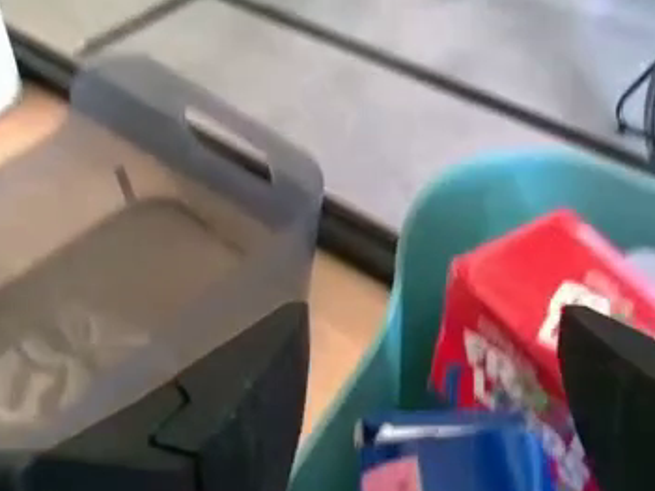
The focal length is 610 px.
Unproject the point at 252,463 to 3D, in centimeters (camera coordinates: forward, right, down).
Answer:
(7.7, -0.9, 2.7)

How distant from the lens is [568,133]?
165.6 cm

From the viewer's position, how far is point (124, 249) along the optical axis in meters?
0.312

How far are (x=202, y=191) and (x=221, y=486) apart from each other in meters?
0.271

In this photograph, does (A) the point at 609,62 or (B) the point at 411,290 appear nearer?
(B) the point at 411,290

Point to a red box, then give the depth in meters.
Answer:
[519,277], 0.143 meters

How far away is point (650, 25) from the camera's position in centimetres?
200.7

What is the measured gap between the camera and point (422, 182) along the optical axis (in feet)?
5.030

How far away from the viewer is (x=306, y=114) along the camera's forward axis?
5.612ft

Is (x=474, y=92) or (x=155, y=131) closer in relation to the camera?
(x=155, y=131)

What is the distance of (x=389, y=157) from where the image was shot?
159.8 cm

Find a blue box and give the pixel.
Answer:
[461, 484]

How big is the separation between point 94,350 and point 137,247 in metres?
0.058

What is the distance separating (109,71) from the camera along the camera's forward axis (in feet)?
0.949

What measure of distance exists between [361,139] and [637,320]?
1546 mm

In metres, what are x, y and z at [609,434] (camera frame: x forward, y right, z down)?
(0.085, 0.041, 0.027)

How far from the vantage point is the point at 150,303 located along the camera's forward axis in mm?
291

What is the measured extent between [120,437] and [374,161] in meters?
1.550

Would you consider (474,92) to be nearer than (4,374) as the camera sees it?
No
